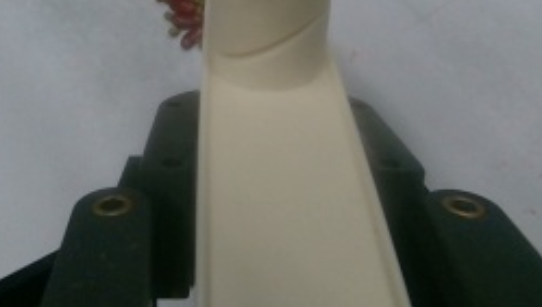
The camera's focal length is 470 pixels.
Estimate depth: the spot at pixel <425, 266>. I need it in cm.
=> 7.2
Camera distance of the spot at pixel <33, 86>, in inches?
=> 8.6
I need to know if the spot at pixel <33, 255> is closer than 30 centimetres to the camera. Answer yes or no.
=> Yes.
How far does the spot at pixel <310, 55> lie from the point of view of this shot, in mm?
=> 94
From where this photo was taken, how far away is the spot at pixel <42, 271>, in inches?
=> 2.7
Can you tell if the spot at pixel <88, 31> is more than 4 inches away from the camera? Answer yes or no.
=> Yes.
